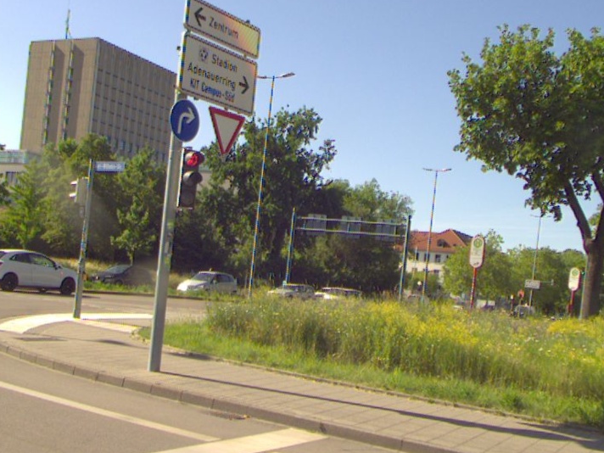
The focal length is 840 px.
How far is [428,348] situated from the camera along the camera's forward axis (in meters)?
14.0

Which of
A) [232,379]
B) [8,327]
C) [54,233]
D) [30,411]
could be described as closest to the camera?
[30,411]

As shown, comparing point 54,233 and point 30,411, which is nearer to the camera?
point 30,411

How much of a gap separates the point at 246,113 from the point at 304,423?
5.20 m

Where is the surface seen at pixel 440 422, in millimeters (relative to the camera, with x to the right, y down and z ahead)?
(1720, 2375, 10460)

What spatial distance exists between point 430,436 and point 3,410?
4.74 metres

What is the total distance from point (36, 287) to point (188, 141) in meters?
18.6

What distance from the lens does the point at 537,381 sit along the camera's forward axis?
1321 centimetres

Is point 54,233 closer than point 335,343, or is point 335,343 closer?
point 335,343

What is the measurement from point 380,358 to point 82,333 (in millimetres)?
6051

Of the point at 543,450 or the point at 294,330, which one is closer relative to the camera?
the point at 543,450

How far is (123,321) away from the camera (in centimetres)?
1929

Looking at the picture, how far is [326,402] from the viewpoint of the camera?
36.1 feet

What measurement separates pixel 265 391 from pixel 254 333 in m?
4.29

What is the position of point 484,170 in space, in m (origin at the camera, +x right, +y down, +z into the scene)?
(6.15, -1.77, 29.04)

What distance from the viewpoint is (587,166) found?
25.2 meters

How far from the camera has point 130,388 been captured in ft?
36.1

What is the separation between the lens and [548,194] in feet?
85.1

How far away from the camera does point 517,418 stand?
1144cm

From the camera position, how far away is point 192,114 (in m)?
12.2

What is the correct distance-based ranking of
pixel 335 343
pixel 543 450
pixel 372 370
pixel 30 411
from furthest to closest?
1. pixel 335 343
2. pixel 372 370
3. pixel 543 450
4. pixel 30 411

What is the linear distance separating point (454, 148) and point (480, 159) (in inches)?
35.9

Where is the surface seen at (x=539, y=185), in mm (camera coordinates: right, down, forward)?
(7269, -1169, 26557)
